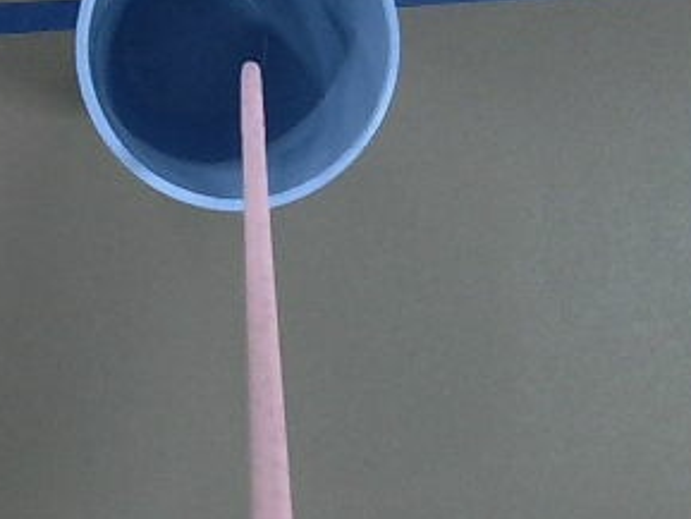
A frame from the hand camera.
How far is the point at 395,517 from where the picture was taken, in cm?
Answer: Around 41.1 cm.
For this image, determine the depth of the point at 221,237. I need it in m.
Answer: 0.376 m.
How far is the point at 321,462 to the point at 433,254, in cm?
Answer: Estimated: 8.3 cm.
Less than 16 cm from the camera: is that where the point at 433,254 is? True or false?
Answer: false
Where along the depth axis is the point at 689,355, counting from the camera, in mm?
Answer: Approximately 424 mm.
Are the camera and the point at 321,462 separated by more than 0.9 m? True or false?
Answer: false
